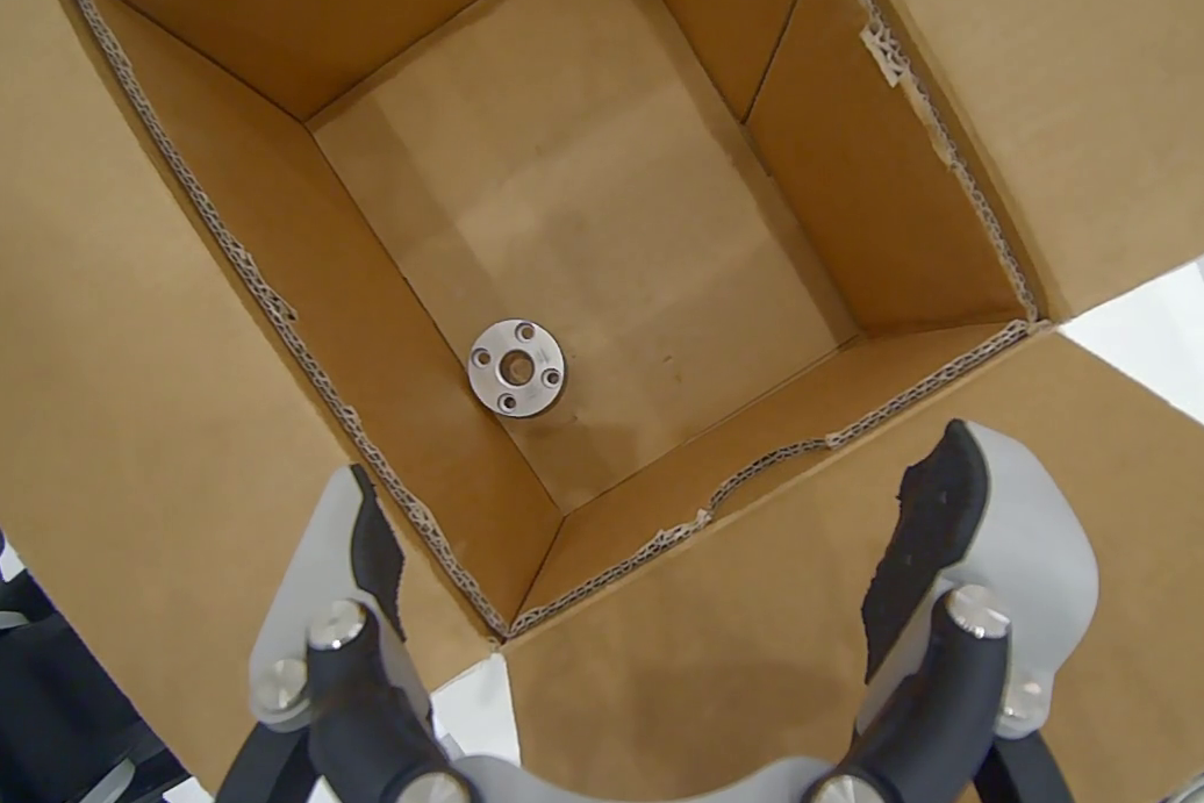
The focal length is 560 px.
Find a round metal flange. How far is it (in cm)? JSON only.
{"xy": [515, 365], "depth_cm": 32.9}
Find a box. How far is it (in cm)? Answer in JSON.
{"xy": [800, 135], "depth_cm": 26.8}
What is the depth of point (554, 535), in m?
0.32
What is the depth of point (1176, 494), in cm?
13.9
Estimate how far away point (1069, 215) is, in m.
0.17
